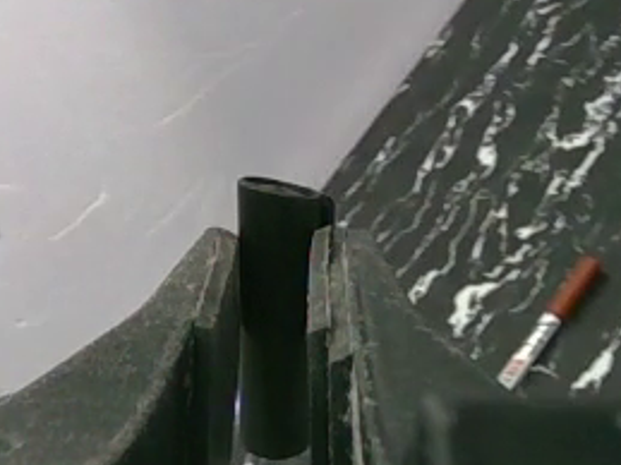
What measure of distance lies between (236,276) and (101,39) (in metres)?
0.742

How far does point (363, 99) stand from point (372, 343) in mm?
858

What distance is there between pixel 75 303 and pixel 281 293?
0.743m

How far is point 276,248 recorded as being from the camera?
0.150 m

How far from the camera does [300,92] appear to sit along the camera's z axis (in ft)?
3.048

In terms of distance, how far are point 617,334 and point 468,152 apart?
0.821 ft

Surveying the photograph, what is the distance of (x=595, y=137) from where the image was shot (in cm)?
70.2

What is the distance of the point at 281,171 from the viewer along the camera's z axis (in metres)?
0.934

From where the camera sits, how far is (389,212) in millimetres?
821

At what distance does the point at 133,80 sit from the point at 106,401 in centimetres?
79.3

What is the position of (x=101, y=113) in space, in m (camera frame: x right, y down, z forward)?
(-0.170, -0.098, 0.850)

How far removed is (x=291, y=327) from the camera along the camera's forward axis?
0.152 m

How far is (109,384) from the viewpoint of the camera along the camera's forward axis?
8.9 cm

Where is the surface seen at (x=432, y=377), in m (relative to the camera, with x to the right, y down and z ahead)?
(0.011, 0.012, 0.090)

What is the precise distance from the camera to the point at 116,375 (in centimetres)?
9.1

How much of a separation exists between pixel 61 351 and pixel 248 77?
0.277 m

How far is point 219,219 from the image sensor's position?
0.915 meters

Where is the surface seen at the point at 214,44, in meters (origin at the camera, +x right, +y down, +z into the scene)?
(-0.081, -0.162, 0.882)

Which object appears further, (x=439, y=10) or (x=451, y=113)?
(x=439, y=10)
